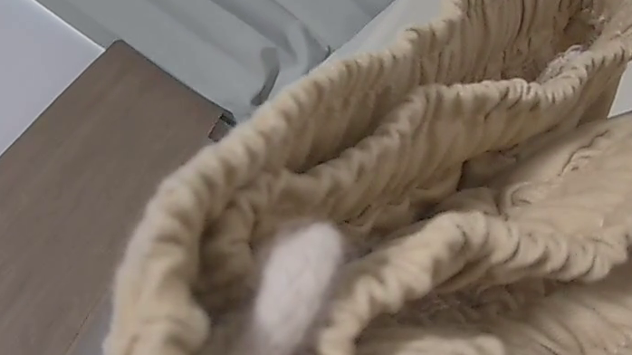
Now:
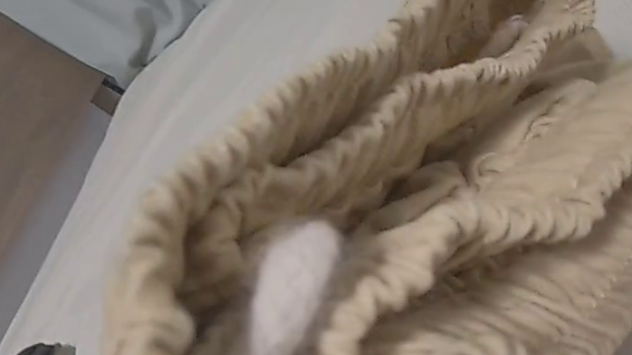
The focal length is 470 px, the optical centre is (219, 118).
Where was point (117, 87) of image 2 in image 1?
[232, 121]
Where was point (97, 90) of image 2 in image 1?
[215, 124]
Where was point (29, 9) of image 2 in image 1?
[154, 41]
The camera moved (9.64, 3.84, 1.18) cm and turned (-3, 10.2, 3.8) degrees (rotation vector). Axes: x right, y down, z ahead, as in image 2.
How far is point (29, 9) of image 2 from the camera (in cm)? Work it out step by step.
In image 1: (154, 41)
Lens distortion: too large to triangulate
Depth ≈ 122.3 cm
